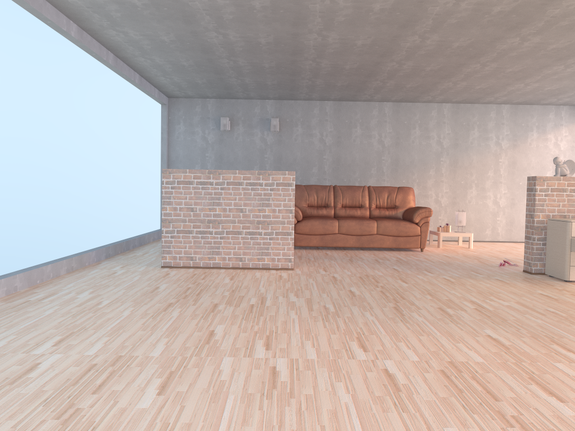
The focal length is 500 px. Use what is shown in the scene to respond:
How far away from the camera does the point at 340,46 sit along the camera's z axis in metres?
5.57

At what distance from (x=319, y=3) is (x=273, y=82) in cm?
320

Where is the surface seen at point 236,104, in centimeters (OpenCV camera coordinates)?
(-91, -198, 887)

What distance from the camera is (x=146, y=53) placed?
19.7 feet

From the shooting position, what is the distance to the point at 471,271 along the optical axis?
17.9 feet

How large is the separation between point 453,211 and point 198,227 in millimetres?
5390

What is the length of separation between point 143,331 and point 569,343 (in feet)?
8.08

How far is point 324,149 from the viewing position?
351 inches

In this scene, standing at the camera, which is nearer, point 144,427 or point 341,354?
point 144,427

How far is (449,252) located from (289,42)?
3848 millimetres

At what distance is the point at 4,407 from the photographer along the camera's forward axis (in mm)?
1889

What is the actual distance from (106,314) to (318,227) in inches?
168

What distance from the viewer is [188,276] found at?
15.9ft

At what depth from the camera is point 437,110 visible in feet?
29.2

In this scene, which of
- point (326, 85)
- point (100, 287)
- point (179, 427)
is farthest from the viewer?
point (326, 85)

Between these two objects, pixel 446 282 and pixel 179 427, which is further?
pixel 446 282

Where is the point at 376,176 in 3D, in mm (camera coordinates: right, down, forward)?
(1597, -700, 8933)

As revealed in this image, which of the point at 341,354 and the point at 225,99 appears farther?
the point at 225,99

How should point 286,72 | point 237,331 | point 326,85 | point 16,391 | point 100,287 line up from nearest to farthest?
point 16,391
point 237,331
point 100,287
point 286,72
point 326,85

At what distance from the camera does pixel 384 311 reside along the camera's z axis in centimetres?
353

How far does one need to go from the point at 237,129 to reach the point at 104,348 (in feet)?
21.9

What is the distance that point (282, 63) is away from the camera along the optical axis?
632 cm

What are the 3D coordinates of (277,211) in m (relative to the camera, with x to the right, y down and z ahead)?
(-0.11, -0.04, 5.30)
